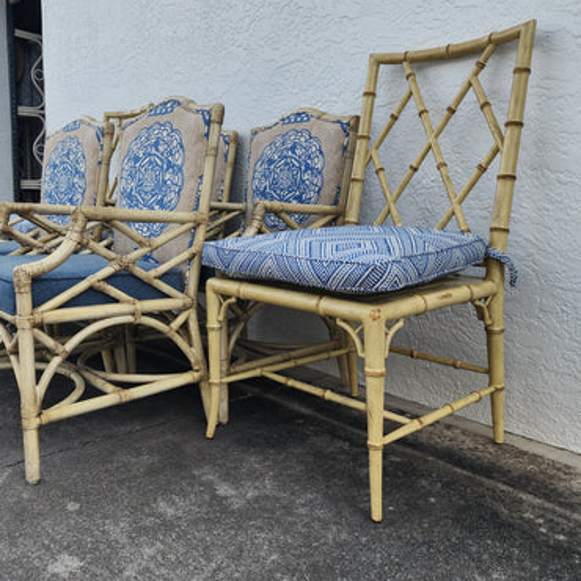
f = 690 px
**What distance separates pixel (562, 5) from the camera?**
About 1.55 m.

**What distance separates the lattice fretwork back at pixel (445, 131) from the camera?**
About 1.79 m.

**What distance separates pixel (347, 544) from the camera?**
About 1.24 m.

**What distance separates the blue and white patterned seat cushion at pixel (350, 256) from the camera?**
About 1.30 m.

**What distance separates pixel (208, 40) from the camera?**
About 2.51 m.

**What distance separates pixel (44, 547) from the camera?**
About 1.24 m.

